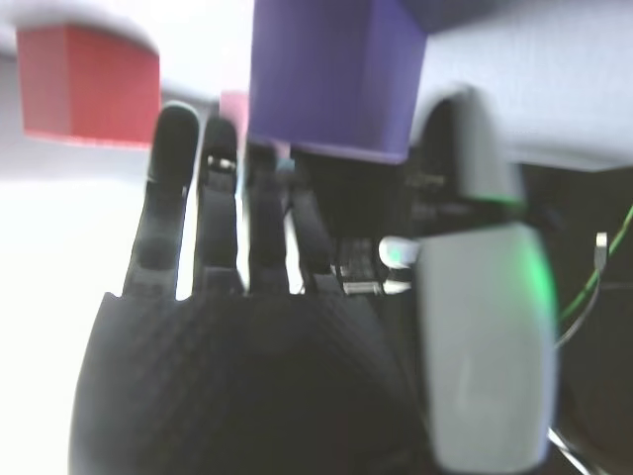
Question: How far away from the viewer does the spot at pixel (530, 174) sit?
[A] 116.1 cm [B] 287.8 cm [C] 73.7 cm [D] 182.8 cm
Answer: C

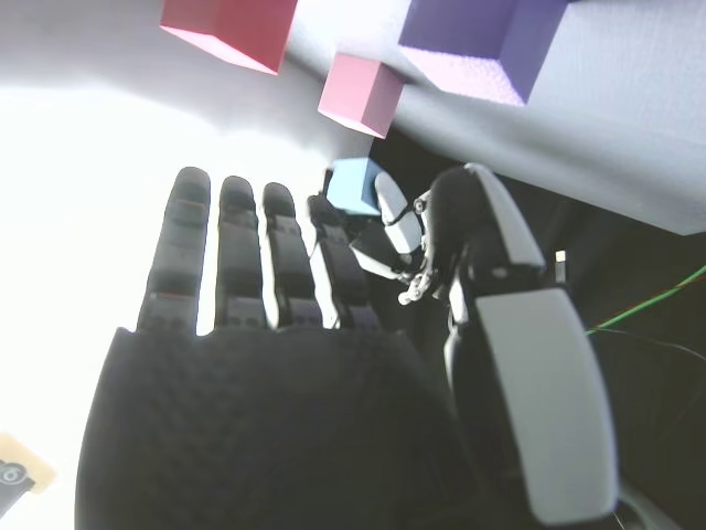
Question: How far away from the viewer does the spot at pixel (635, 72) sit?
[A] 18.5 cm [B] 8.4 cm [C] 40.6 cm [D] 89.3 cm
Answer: A

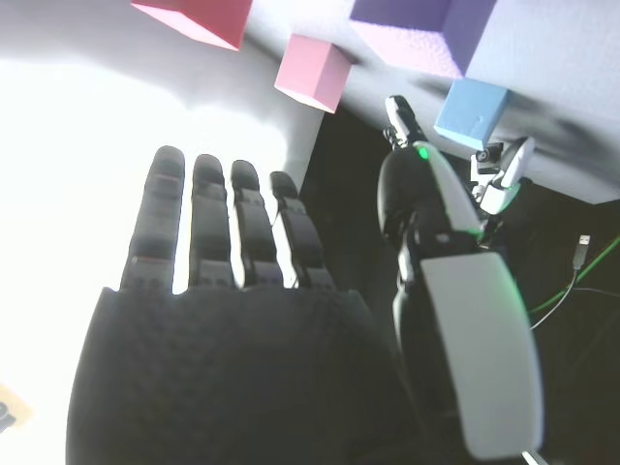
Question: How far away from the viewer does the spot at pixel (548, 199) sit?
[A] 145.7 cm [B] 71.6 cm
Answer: B

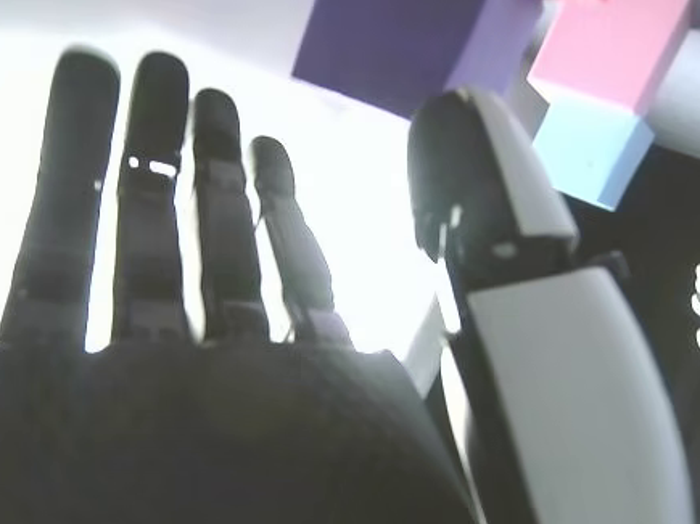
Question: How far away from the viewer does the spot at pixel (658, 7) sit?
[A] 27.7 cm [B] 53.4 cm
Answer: A

